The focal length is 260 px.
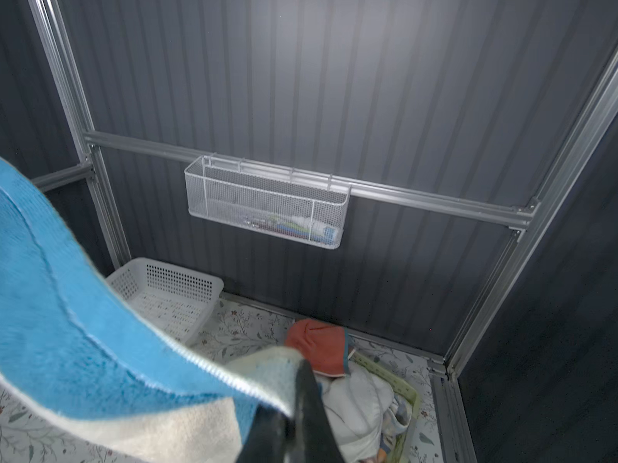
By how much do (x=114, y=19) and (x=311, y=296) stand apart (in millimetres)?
869

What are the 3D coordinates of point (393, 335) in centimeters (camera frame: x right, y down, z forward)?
(26.5, 30.8, 84.7)

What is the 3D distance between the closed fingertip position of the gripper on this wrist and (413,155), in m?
0.579

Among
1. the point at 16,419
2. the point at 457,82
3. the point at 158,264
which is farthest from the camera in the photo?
the point at 158,264

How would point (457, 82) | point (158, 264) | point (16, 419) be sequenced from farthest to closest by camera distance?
point (158, 264)
point (16, 419)
point (457, 82)

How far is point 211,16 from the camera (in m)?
0.540

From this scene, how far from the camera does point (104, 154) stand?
78.4cm

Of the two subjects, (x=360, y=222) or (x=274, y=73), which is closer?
(x=274, y=73)

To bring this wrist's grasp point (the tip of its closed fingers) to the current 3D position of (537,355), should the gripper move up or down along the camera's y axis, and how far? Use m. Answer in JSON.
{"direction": "down", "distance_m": 0.168}

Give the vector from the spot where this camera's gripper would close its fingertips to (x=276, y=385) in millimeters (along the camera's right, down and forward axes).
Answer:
(-3, -6, -19)

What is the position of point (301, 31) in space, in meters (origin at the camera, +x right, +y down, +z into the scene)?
(-0.016, -0.380, 0.517)

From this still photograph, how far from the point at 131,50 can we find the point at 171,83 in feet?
0.406

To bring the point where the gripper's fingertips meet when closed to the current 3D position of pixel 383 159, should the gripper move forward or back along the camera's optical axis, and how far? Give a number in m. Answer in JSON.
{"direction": "forward", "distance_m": 0.505}

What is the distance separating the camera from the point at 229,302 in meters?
0.879

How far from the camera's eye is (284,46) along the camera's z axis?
0.536 meters

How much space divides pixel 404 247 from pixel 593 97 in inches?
16.20

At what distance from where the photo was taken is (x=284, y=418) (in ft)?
0.218

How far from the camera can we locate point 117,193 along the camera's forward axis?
0.851m

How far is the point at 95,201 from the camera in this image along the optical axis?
834 mm

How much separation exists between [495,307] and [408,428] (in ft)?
1.124

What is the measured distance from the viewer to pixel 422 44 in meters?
0.487

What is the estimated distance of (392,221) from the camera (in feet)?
2.188

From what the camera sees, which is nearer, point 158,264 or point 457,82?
point 457,82

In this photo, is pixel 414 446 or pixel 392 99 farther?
pixel 414 446

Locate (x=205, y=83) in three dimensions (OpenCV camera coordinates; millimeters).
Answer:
(-253, -338, 610)

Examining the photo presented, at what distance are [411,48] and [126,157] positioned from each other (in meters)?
0.816

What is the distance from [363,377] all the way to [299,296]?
324 millimetres
